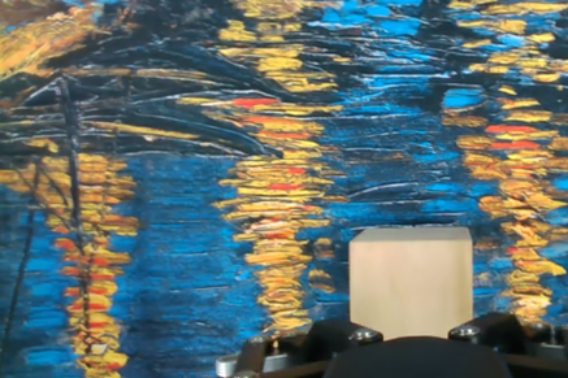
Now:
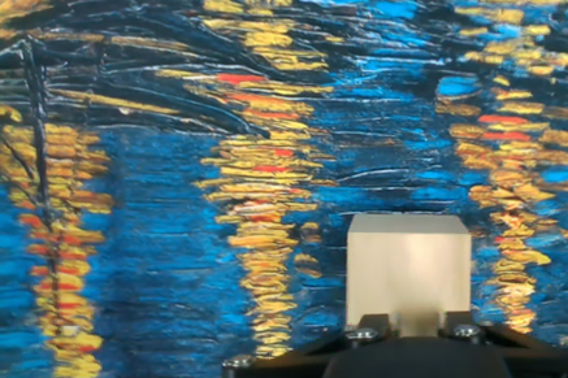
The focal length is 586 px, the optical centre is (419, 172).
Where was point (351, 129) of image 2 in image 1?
[361, 145]
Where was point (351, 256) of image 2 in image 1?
[353, 270]
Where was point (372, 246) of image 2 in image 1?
[373, 259]
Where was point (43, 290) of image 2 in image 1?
[75, 310]
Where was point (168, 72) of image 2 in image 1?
[188, 99]
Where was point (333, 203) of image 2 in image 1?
[345, 218]
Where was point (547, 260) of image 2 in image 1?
[562, 270]
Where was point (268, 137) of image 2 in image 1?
[281, 156]
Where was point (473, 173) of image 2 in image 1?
[483, 184]
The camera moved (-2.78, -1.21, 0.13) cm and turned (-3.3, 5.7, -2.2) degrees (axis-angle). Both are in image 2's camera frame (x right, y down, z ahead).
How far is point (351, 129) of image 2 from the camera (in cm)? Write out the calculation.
In image 1: (361, 145)
Lens distortion: small
With the camera's turn undone = (361, 145) rotated by (3.3, -5.7, 2.2) degrees = (303, 107)
Shift in x = 303 - 351 = -48 px
Pixels from centre = 303 - 419 = -116 px
Depth = (focal length × move right - pixels from centre × move ahead) / shift = (586 × (-2.78) - (-116) × 0.13) / (-48) = (-1629.08 - (-15.08)) / (-48) = -1614 / (-48) = 33.6 cm
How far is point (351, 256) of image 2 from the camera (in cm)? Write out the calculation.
In image 1: (353, 270)
Lens distortion: small
With the camera's turn undone = (353, 270) rotated by (3.3, -5.7, 2.2) degrees = (291, 233)
Shift in x = 291 - 351 = -60 px
Pixels from centre = 291 - 419 = -128 px
Depth = (focal length × move right - pixels from centre × move ahead) / shift = (586 × (-2.78) - (-128) × 0.13) / (-60) = (-1629.08 - (-16.64)) / (-60) = -1612.44 / (-60) = 26.9 cm
